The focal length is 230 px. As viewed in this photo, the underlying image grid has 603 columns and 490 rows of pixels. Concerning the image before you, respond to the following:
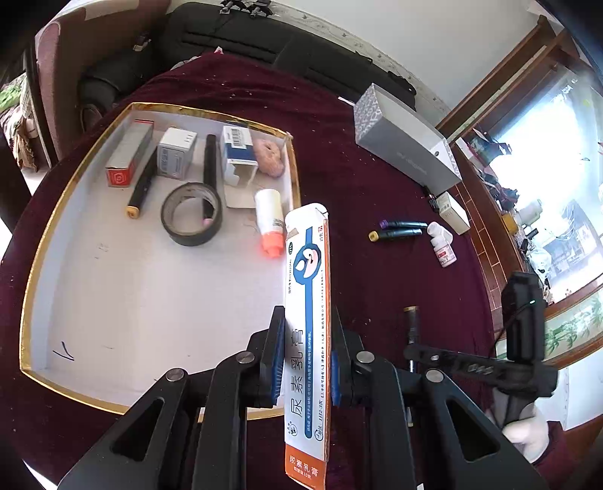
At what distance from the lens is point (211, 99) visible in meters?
0.291

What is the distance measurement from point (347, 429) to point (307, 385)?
152 mm

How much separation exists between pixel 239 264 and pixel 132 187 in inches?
5.62

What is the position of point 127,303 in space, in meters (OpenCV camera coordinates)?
(-0.140, 0.039, 0.143)

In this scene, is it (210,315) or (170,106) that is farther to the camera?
(170,106)

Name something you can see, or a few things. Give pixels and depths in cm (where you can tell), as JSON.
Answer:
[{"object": "small white bottle", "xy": [443, 243], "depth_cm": 38.5}, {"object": "small grey-and-white box", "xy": [175, 153], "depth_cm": 18.5}, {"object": "small cream box", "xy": [454, 213], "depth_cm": 48.7}, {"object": "shallow tray", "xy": [44, 243]}, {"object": "yellow cap", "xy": [133, 212], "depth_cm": 17.0}, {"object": "orange cap", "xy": [273, 244], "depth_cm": 21.7}]

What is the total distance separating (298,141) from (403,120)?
0.376 m

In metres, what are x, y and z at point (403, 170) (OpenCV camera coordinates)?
(0.241, -0.203, 0.491)

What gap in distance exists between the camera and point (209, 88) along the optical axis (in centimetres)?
31.6

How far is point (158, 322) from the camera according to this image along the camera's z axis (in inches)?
5.94

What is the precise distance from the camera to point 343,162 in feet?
1.268

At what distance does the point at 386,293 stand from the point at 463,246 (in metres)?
0.396

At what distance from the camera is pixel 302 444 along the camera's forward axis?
0.258 feet

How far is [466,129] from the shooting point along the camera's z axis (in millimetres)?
1064

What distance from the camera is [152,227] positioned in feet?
0.591

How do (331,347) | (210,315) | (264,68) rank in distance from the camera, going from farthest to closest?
(264,68) → (210,315) → (331,347)

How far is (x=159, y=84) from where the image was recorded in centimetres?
26.2

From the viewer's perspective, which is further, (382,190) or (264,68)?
(264,68)
